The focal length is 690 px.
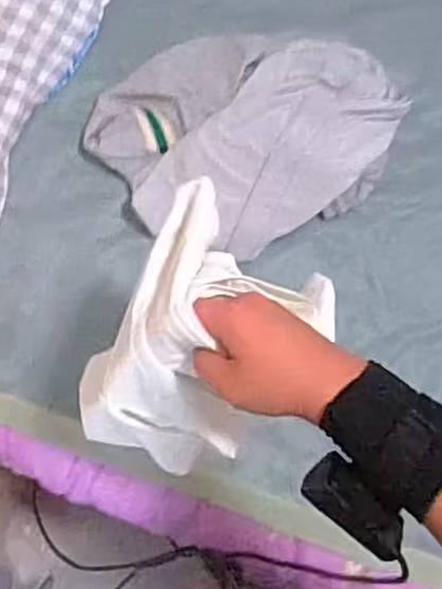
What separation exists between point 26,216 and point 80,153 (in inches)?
4.65

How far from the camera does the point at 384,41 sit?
3.424 feet

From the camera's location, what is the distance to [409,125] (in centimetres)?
105.6

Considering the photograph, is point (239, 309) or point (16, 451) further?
point (16, 451)

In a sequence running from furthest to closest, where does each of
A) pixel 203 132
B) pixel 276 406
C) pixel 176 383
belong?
pixel 203 132
pixel 176 383
pixel 276 406

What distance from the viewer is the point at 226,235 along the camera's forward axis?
3.056ft

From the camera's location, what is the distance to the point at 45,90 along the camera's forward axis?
3.222ft

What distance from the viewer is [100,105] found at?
0.96m

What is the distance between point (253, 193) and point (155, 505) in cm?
41.7

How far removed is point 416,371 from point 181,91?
51.5cm

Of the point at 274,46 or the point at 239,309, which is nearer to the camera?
the point at 239,309

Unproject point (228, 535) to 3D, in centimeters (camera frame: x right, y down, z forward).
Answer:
(0.9, 29.2, 91.6)

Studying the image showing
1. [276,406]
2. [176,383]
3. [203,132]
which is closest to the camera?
[276,406]

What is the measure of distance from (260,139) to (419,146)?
0.29 metres

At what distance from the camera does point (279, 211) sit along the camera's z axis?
94.1cm

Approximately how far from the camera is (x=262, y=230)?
3.085ft

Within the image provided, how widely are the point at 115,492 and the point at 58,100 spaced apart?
21.49 inches

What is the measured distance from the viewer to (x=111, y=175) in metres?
0.98

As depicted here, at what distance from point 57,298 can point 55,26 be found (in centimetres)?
39.3

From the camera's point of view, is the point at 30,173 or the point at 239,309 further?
the point at 30,173

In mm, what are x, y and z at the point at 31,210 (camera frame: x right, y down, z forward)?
(-267, -119, 961)

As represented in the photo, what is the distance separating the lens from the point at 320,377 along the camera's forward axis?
47.2 centimetres

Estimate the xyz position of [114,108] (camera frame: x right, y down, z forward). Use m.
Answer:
(-0.152, -0.265, 0.955)
